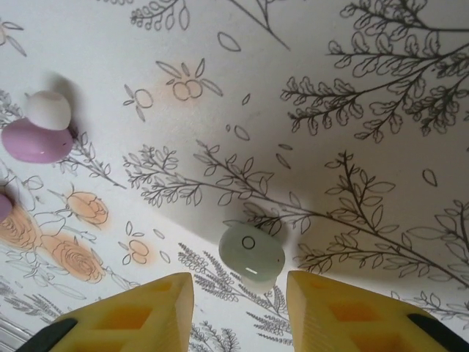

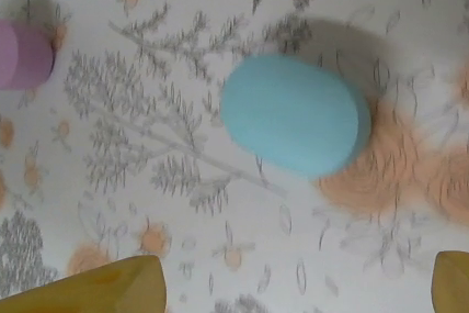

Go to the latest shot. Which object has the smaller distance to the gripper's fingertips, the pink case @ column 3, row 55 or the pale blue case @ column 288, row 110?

The pale blue case.

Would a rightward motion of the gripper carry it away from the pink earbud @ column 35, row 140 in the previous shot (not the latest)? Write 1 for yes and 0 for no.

1

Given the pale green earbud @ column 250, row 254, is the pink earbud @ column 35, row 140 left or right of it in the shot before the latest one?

Left.

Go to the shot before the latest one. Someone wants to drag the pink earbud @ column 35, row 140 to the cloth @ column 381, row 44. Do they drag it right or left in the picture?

Right.

